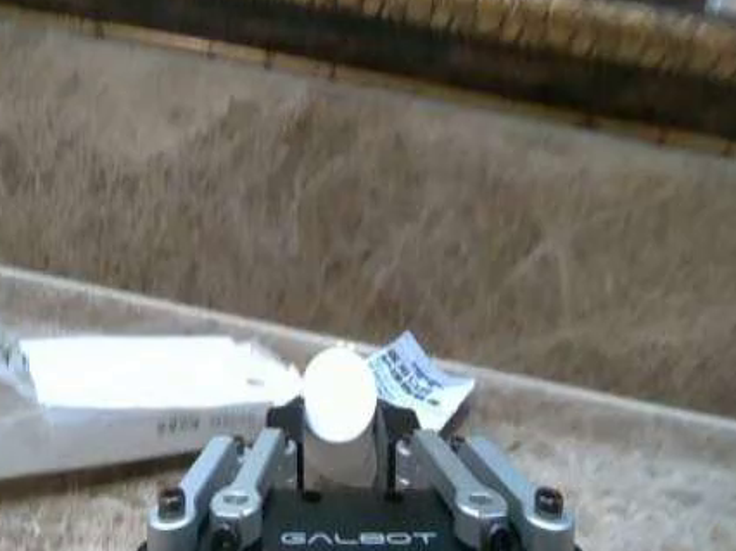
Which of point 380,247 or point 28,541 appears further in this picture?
point 380,247

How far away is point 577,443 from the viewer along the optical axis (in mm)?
323

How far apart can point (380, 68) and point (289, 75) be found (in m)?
0.05

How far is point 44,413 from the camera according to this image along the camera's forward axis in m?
0.21

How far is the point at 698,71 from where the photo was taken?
32.0cm

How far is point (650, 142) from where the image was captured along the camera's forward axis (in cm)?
33.7

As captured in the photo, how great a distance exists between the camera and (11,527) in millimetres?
199

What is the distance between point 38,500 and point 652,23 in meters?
0.34

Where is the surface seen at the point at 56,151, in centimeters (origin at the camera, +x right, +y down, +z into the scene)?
(-20.1, -6.0, 33.8)

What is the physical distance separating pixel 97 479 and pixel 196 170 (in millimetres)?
160

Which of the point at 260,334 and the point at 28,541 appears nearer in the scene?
the point at 28,541

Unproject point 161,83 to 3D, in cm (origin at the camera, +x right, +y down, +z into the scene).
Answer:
(-12.7, -8.8, 32.8)

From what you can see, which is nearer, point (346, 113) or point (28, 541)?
point (28, 541)

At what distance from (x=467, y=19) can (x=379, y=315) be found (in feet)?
0.47

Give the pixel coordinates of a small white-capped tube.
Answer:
(337, 406)

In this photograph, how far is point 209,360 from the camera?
275mm

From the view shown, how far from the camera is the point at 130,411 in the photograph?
0.741ft

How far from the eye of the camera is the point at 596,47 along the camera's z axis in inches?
12.15
